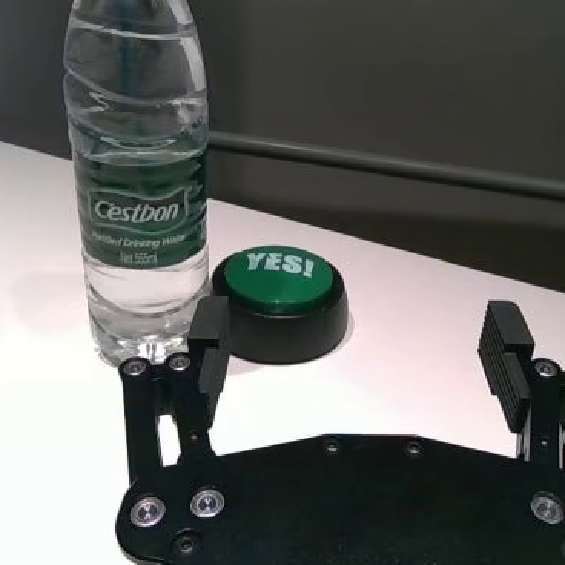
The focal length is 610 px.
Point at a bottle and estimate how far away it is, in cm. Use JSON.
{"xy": [134, 65], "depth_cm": 23.4}
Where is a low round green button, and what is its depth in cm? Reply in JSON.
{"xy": [277, 280], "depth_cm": 32.9}
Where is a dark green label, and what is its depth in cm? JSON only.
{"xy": [140, 212], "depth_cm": 26.2}
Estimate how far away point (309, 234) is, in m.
0.452
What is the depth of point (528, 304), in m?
0.389
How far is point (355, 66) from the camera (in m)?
0.841
